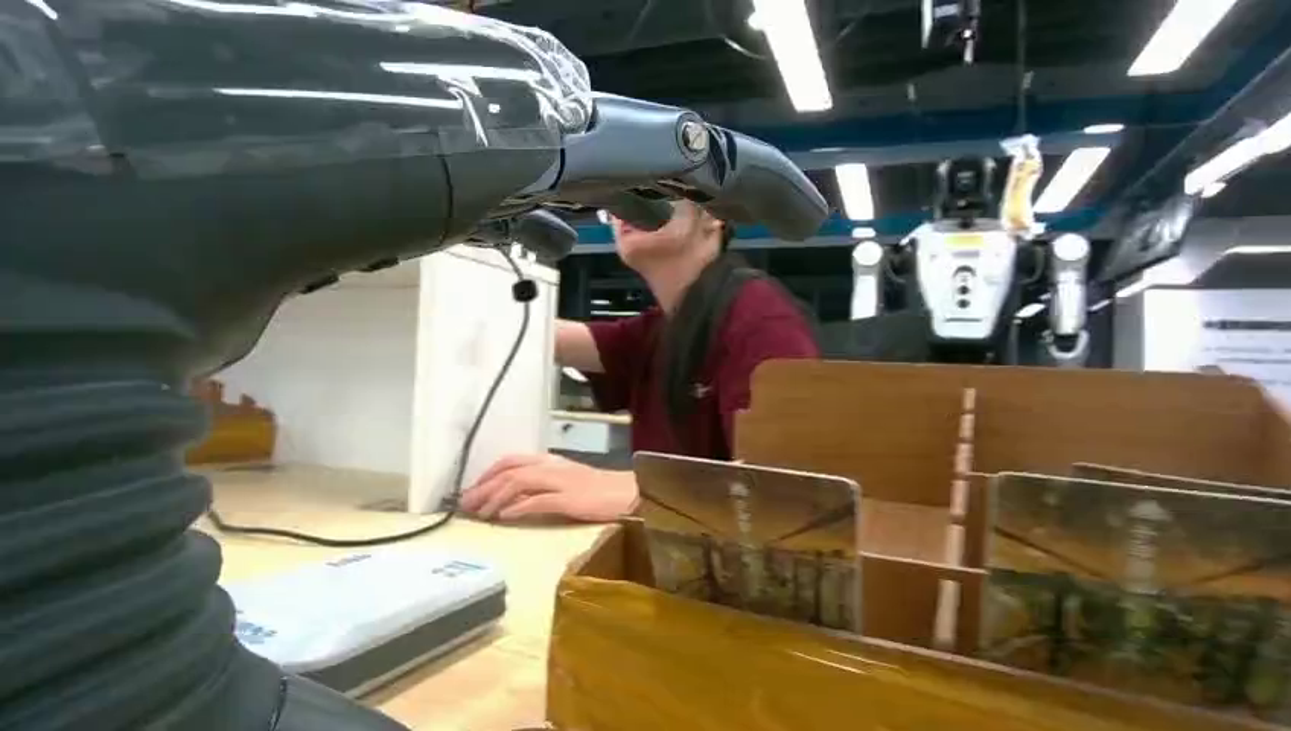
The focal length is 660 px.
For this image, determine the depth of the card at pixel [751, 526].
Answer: The estimated depth of the card at pixel [751, 526] from the camera is 16.1 cm.
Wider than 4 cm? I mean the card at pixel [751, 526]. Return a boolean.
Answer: True
